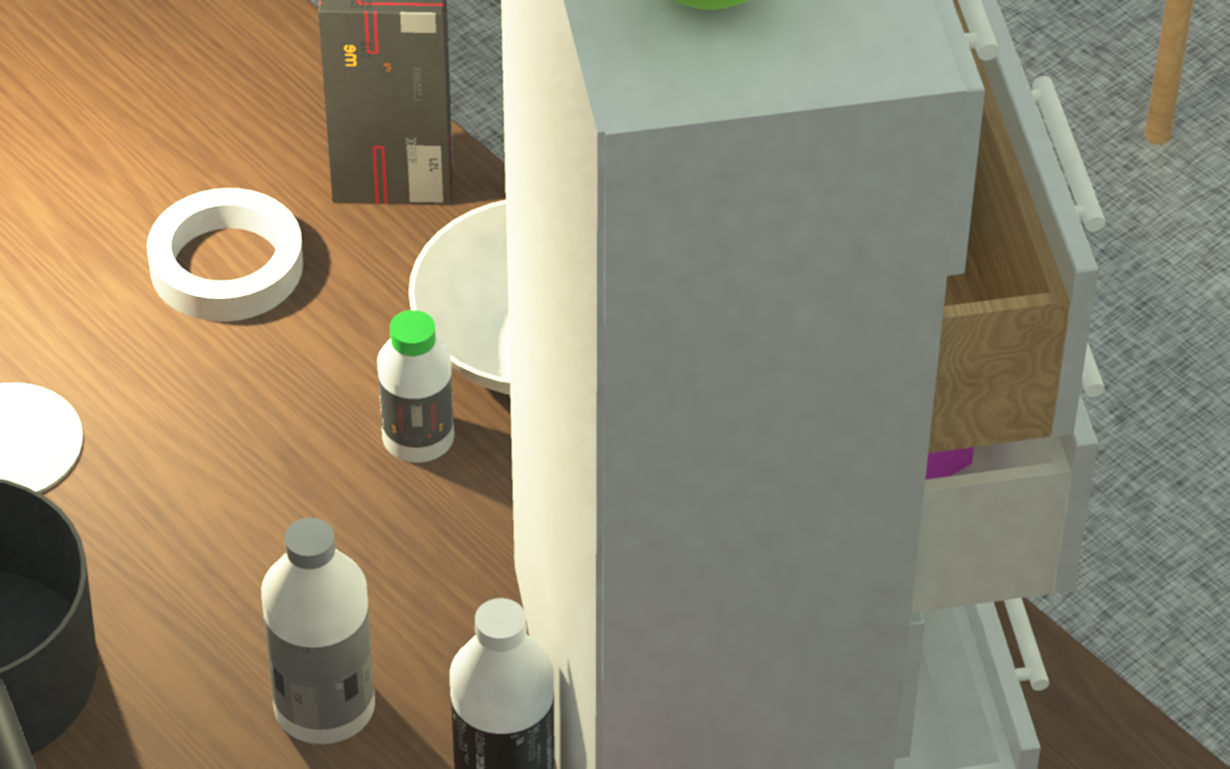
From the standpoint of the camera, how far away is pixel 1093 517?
346.8 centimetres

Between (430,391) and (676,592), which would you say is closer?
(676,592)

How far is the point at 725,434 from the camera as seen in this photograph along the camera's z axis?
184.0 centimetres

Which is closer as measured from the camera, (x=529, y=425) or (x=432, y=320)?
(x=529, y=425)

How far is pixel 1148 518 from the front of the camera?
11.375ft

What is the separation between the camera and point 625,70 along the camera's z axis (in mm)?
1696

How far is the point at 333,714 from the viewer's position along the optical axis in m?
2.255

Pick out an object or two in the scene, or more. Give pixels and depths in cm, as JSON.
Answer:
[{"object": "bottle", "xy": [503, 695], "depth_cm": 213.3}, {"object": "box", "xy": [387, 100], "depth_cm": 252.3}]

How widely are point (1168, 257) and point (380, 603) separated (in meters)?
1.557

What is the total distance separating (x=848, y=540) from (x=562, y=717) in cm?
33.1

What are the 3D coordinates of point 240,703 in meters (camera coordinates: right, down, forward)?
(-0.240, 0.204, 2.297)

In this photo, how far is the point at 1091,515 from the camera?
136.58 inches

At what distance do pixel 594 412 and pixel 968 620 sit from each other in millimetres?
465

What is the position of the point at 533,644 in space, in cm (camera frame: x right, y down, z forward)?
(-4.9, 15.5, 214.7)

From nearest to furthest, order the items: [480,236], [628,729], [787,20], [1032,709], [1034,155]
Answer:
[787,20], [1034,155], [628,729], [1032,709], [480,236]

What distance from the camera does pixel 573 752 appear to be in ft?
7.059

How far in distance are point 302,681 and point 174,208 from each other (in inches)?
18.53

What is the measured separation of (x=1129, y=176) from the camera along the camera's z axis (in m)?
3.783
